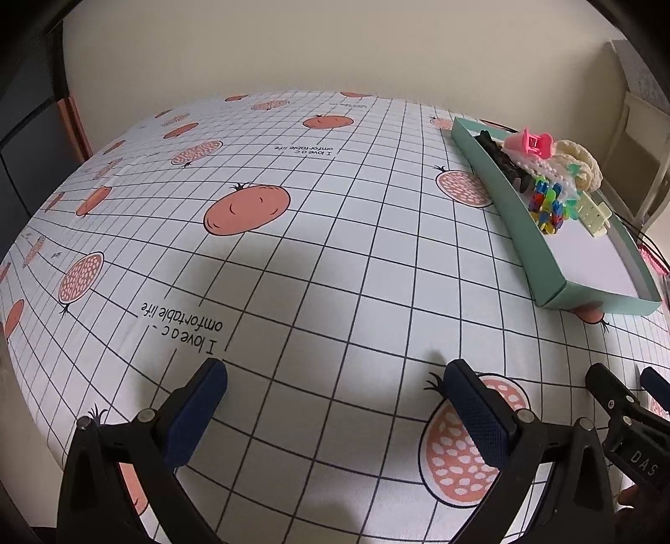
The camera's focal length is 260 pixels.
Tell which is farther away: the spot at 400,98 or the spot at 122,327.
the spot at 400,98
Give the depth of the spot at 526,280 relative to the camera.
about 0.144 meters
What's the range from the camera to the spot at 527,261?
about 0.145 meters
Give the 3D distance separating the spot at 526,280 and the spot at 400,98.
about 0.470 meters
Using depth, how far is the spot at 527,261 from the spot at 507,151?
about 0.155 meters
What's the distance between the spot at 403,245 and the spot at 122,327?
about 0.193 meters
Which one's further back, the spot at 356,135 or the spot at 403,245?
the spot at 356,135
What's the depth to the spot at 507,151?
about 0.206 meters
